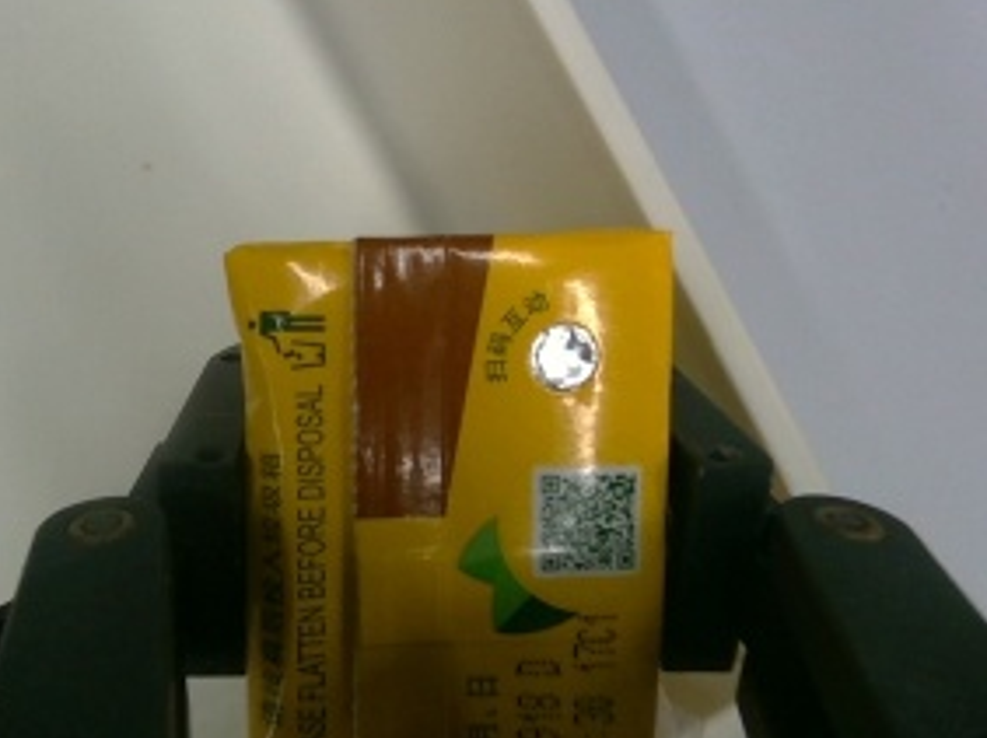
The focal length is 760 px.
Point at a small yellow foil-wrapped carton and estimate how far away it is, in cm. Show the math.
Pixel: (456, 358)
Endpoints: (253, 512), (663, 512)
Size in pixels = 663 - 253 = 410 px
Real size ≈ 4.1 cm
Distance from the camera = focal length · real size / size in pixels = 760 · 4.1 / 410 = 7.6 cm
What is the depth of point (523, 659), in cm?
7.6
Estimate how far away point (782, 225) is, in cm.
17.9
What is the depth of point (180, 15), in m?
0.176
